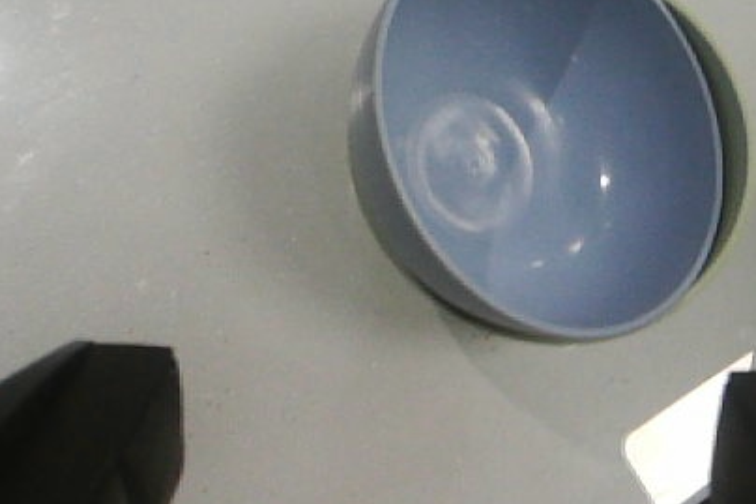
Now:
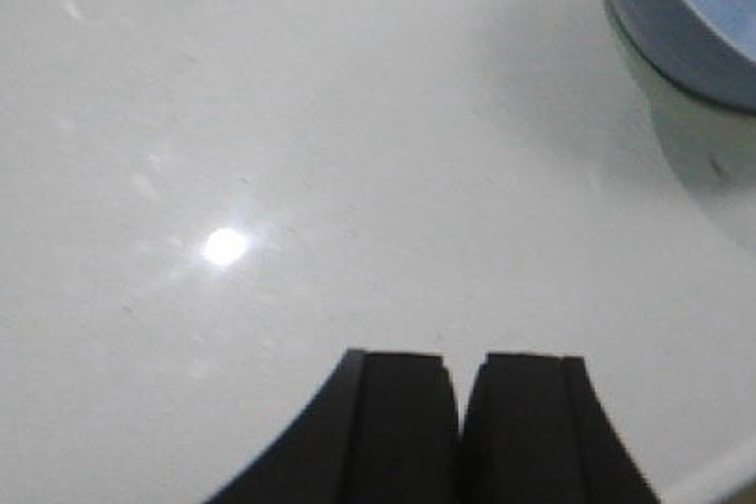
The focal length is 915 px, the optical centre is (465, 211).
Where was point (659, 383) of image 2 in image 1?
out of view
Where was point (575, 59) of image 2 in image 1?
[316, 173]
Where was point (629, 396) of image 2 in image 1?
out of view
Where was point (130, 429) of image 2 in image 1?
out of view
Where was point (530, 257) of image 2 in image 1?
[270, 444]
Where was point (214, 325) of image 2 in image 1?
out of view
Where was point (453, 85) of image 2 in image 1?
[167, 212]
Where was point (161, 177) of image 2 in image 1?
out of view
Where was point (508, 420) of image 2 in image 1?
on the gripper
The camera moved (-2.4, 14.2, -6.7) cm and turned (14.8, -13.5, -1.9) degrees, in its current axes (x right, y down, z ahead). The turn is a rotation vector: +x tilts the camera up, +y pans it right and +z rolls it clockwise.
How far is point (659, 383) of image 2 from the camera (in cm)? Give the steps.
Same point in image 1: out of view, so can't triangulate
Estimated depth ≈ 33.7 cm
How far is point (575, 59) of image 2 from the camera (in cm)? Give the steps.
Same point in image 1: (316, 173)
Lens distortion: small
Without the rotation = (316, 173) rotated by (-14.8, 13.5, 1.9) degrees = (531, 411)
Shift in y = 411 - 59 = 352 px
Pixels from centre = 411 - 211 = 200 px
Depth = (focal length * move down - pixels from centre * move ahead) / shift = (915 * 14.2 - 200 * (-6.7)) / 352 = (12993 - (-1340)) / 352 = 14333 / 352 = 40.7 cm
